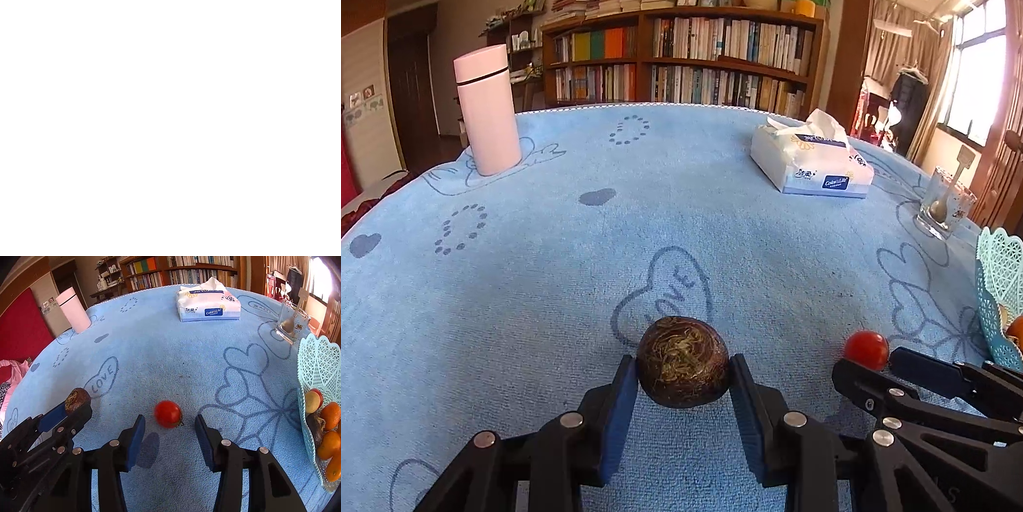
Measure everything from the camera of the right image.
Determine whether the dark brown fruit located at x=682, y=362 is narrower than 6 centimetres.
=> yes
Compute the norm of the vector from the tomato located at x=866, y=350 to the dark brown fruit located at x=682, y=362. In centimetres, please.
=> 10.6 centimetres
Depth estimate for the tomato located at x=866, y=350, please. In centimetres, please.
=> 14.0 centimetres
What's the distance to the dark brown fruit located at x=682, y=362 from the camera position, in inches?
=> 4.3 inches
